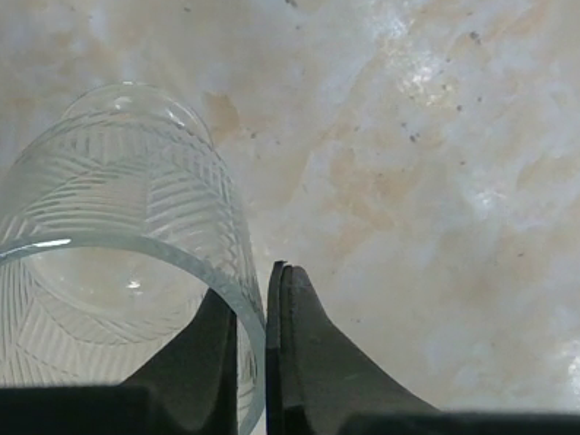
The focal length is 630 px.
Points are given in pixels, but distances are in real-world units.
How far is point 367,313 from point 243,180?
0.091 meters

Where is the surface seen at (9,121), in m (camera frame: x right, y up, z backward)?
(-0.123, 0.042, -0.269)

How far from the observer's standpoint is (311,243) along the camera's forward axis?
0.300 m

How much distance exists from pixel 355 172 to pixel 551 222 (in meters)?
0.101

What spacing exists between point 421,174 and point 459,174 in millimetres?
18

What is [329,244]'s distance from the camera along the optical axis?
0.988 feet

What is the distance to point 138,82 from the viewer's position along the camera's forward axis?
271 mm

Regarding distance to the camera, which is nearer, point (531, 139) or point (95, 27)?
point (95, 27)

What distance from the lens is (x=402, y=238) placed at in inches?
11.98

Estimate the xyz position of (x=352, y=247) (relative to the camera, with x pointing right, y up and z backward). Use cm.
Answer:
(2.9, -1.4, -30.3)

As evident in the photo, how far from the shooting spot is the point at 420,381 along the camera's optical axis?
32.7 centimetres

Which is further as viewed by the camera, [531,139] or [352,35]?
[531,139]

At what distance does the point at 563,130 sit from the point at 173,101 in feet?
0.594

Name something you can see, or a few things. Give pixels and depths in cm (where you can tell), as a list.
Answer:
- marble tabletop (512, 69): 28.8 cm
- clear patterned glass (88, 243)

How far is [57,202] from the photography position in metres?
0.119

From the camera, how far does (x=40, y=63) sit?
26.4 cm

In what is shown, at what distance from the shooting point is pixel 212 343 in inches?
3.79

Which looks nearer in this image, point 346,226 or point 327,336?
point 327,336
